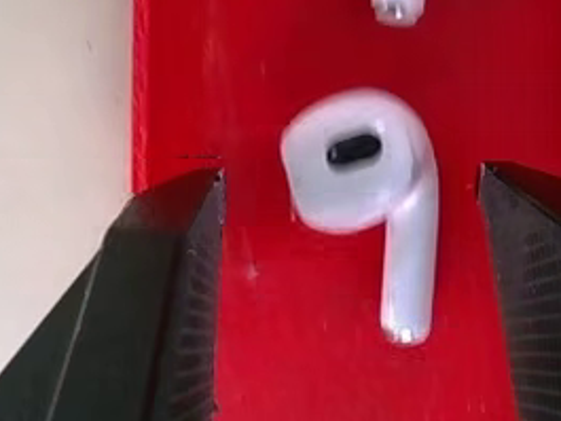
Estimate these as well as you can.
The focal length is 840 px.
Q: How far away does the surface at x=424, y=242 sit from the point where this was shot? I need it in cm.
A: 12.2 cm or so.
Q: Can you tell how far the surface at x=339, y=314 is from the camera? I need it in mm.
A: Roughly 130 mm from the viewpoint.
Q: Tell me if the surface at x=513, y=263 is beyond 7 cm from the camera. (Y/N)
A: Y
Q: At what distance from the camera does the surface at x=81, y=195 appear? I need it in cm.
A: It's about 13.1 cm away.
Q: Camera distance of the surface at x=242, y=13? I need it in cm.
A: The surface at x=242, y=13 sits about 12.0 cm away.
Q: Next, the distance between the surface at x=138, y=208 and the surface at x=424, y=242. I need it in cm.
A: approx 5.2 cm
